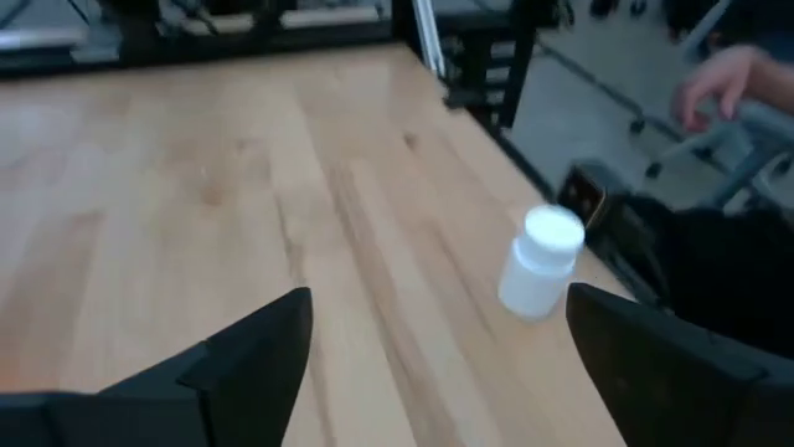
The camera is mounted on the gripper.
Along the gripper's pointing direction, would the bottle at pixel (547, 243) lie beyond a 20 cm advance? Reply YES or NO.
NO
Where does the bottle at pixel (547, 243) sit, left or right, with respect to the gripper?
right
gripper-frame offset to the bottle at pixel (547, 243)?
right by 7.5 cm; down by 3.3 cm; forward by 12.0 cm
